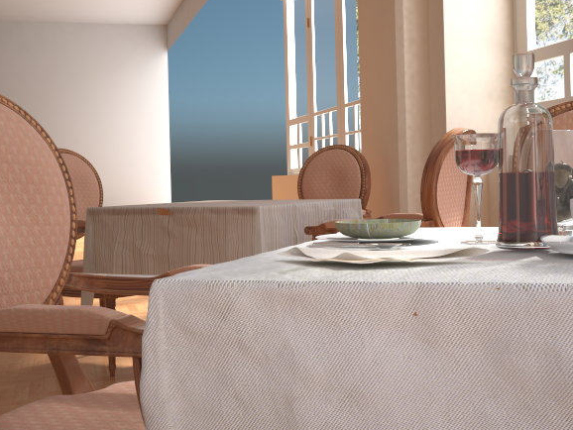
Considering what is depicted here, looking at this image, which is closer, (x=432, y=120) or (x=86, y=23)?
(x=432, y=120)

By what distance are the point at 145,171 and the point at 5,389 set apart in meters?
14.9

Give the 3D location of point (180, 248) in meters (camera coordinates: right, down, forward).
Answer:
(-0.37, 0.12, 3.14)

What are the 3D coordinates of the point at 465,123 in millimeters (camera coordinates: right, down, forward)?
(813, -416, 3947)

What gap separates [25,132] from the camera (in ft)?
4.69

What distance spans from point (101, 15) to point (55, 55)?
55.1 inches

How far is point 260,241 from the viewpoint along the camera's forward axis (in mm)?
2962

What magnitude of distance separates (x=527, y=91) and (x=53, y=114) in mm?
17416

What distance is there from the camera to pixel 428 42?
160 inches

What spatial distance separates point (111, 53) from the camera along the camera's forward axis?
17817 mm

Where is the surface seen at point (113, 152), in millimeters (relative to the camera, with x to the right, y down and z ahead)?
(-3487, -1277, 17900)

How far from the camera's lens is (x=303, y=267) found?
89 cm

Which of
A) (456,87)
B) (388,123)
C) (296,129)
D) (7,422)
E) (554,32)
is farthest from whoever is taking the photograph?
(296,129)

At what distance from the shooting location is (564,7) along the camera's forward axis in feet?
11.8

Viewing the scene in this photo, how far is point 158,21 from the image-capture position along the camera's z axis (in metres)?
17.6

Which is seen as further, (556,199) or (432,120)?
(432,120)

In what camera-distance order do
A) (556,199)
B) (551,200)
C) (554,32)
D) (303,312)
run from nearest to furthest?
(303,312), (551,200), (556,199), (554,32)

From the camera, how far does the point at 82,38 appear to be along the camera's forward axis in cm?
1766

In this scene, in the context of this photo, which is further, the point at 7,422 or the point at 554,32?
the point at 554,32

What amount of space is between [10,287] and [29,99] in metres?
17.0

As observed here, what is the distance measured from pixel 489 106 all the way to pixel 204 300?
3.38 meters

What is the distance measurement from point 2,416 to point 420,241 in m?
0.66

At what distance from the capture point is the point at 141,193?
59.2ft
